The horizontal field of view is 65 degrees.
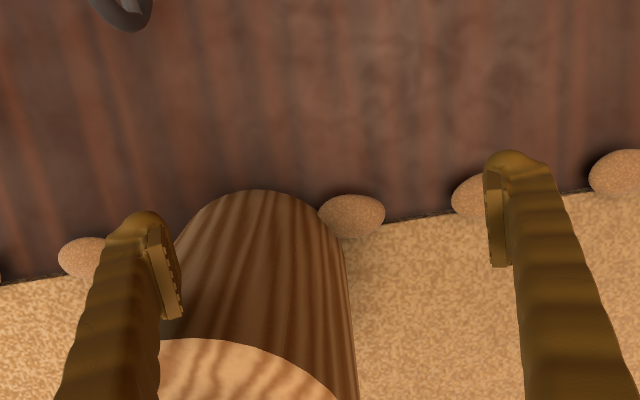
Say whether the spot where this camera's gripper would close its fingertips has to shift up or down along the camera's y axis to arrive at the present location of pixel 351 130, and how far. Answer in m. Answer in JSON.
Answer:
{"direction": "up", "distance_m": 0.068}

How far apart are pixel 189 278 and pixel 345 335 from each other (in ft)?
0.305

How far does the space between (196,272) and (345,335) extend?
9.1cm

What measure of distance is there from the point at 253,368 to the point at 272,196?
8.16 inches

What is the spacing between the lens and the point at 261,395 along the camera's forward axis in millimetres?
216

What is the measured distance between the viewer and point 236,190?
17.05 inches

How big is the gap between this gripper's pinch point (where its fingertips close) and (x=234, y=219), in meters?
0.133

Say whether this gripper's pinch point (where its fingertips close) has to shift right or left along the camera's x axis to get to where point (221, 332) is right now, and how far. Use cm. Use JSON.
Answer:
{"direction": "left", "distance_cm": 4.5}

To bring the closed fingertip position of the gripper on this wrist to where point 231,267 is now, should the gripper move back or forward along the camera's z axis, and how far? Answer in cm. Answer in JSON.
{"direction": "forward", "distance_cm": 4.2}

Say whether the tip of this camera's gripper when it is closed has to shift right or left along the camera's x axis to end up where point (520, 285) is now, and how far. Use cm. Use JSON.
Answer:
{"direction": "right", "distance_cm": 4.7}

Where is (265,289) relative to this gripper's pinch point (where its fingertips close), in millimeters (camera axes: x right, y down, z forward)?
(-31, 36, 26)

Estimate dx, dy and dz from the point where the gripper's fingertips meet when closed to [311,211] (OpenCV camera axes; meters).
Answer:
(-0.010, -0.001, 0.179)

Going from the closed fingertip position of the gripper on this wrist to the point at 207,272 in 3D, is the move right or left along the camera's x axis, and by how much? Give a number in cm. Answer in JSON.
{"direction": "left", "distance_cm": 6.4}

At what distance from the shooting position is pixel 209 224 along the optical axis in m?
0.351

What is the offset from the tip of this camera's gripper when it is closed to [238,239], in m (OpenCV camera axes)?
(-0.054, 0.015, 0.080)

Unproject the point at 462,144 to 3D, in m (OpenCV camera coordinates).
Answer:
(0.119, -0.046, 0.421)

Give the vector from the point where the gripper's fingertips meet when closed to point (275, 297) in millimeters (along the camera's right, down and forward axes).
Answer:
(-26, 40, 22)

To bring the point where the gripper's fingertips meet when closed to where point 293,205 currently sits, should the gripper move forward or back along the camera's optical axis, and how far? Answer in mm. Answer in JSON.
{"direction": "forward", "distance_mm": 167}

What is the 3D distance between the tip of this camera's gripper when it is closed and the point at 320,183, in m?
0.199

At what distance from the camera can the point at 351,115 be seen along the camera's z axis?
41.4 centimetres
